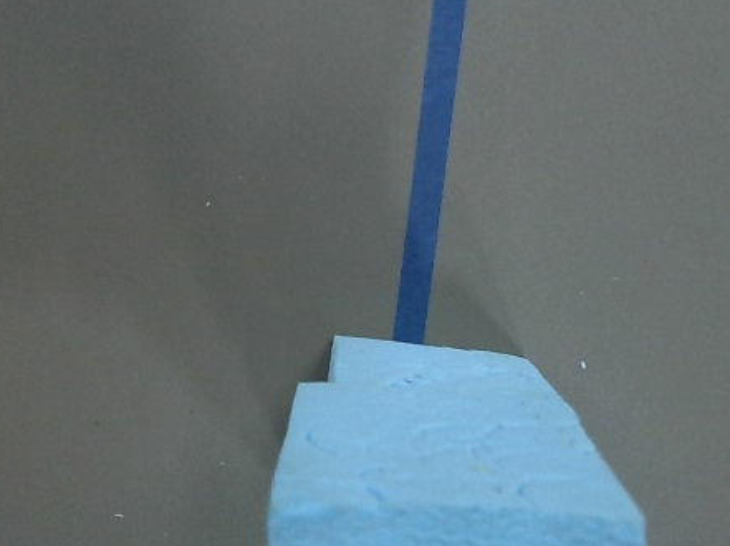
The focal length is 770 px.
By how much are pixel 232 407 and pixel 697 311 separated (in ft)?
0.493

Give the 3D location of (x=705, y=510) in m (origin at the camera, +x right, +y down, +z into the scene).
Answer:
(0.113, 0.078, 0.256)

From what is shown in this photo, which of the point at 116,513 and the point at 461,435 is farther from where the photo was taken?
the point at 116,513

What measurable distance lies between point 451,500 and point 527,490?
0.014m

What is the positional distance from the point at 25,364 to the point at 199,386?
2.08 inches

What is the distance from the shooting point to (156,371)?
24.0cm

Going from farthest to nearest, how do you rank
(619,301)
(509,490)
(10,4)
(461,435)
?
(619,301) > (10,4) > (461,435) > (509,490)

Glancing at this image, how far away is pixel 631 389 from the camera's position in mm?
248

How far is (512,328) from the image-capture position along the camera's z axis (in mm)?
243

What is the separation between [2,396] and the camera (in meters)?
0.239

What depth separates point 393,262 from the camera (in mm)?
237

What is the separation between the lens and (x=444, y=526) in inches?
4.70

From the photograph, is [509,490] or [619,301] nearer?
[509,490]

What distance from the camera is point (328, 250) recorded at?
236 mm

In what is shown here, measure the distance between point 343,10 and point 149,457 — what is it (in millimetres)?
150

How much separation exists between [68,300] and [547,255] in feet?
0.483

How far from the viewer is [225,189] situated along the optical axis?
231 mm

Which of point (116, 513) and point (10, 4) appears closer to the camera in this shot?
point (10, 4)

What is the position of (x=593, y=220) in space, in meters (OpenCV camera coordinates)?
(0.071, -0.016, 0.238)

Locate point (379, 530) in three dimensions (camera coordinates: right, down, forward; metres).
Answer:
(0.002, 0.039, 0.119)

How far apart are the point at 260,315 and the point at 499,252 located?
3.01 inches

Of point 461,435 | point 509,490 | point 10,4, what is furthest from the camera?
point 10,4

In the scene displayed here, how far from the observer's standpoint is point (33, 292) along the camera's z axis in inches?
9.20
